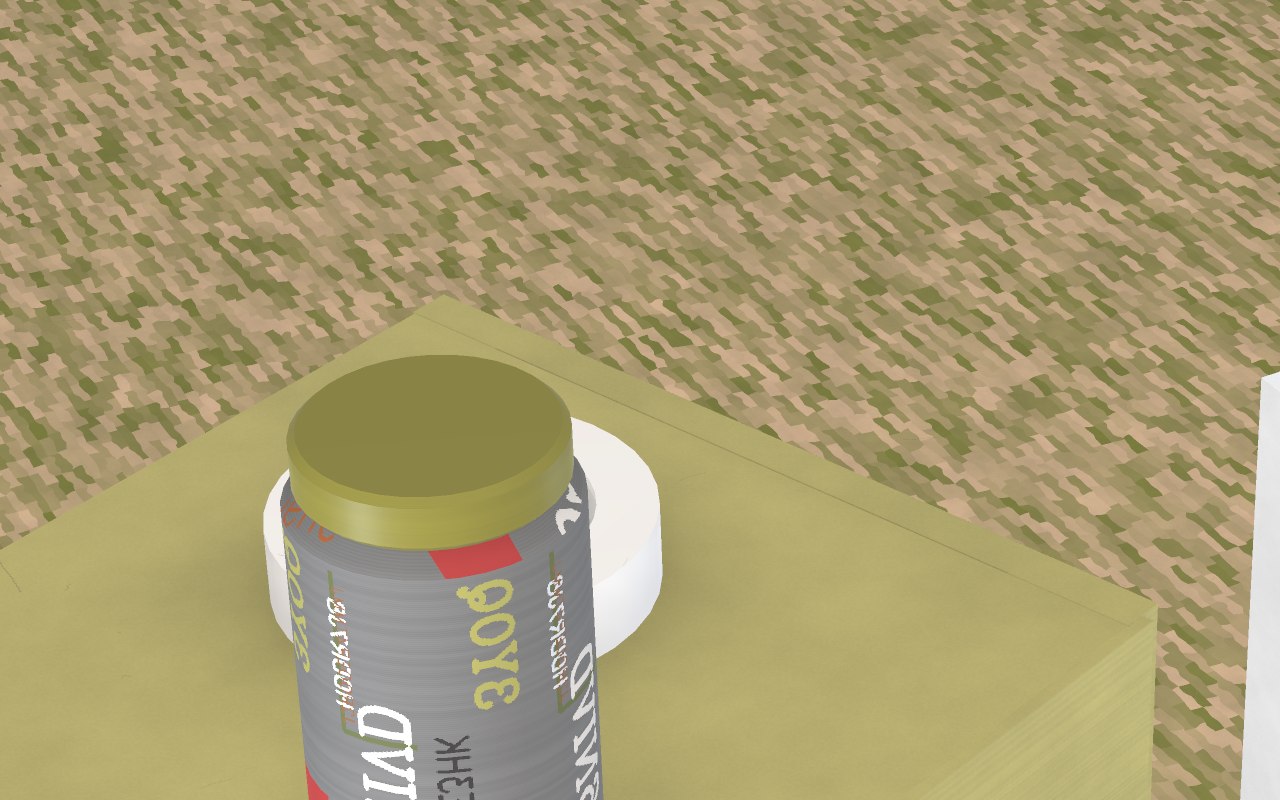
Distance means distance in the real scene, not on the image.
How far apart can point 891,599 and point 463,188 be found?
3255 mm

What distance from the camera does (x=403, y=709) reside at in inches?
38.68

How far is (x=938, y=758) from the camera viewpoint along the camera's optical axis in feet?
3.580

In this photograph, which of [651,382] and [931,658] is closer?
[931,658]

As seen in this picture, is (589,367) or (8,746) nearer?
(8,746)

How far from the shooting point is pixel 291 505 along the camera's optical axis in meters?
0.987

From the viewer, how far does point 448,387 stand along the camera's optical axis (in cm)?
99.7

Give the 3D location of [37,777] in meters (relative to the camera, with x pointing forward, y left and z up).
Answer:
(1.098, 0.161, -0.101)

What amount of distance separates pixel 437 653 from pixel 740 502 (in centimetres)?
24.2

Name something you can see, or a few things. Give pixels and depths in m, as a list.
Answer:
- jar (441, 586): 0.963 m

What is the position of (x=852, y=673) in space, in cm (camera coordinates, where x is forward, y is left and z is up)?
(112.5, -5.8, -7.5)

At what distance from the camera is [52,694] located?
1.131 metres

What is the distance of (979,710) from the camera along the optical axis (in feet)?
3.638

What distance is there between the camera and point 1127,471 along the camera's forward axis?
3.868 meters

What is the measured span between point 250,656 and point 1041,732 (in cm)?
21.9

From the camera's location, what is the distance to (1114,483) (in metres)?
3.851

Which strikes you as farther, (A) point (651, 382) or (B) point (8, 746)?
(A) point (651, 382)

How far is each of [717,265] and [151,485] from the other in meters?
3.020
